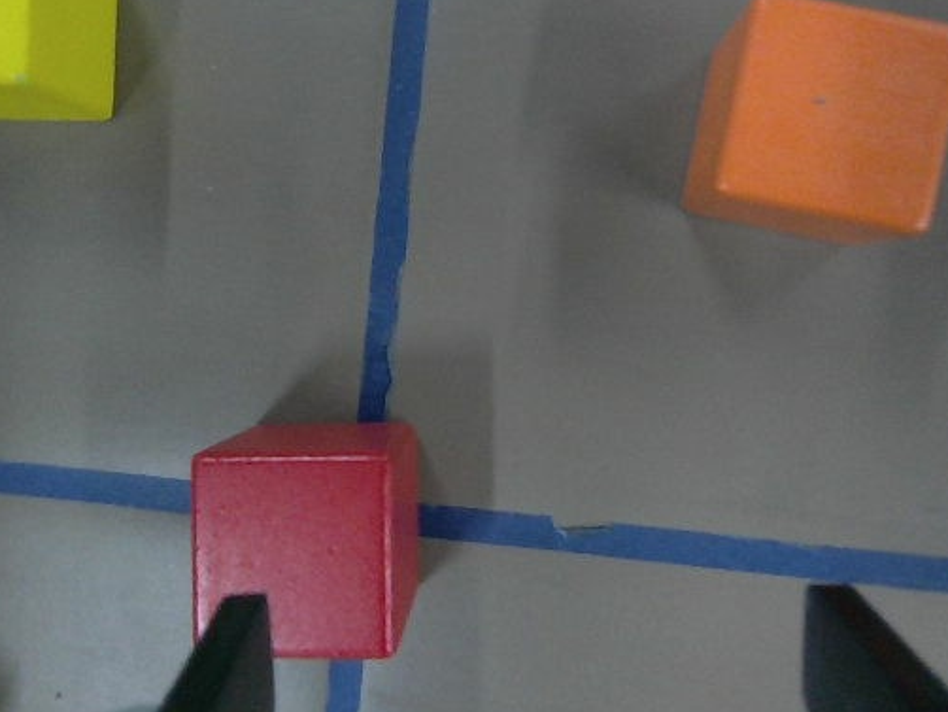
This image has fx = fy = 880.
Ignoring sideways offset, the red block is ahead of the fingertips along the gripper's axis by 4.8 cm.
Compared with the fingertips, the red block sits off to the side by 5.0 cm left.
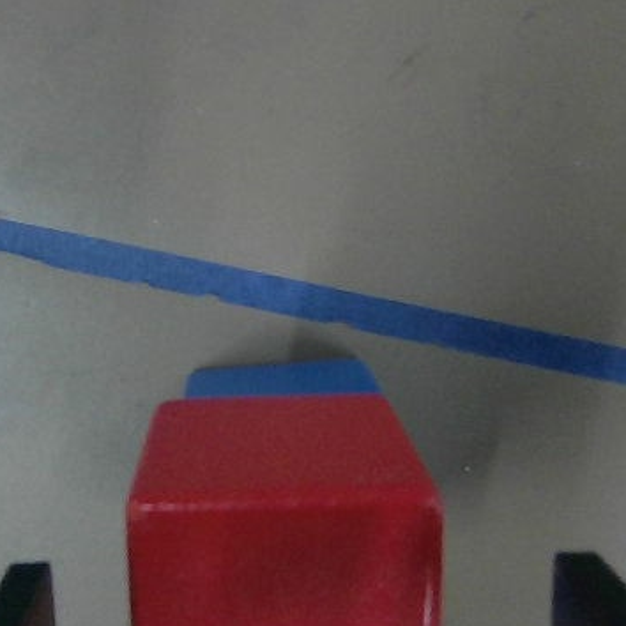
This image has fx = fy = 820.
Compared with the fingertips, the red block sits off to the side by 0.4 cm left.
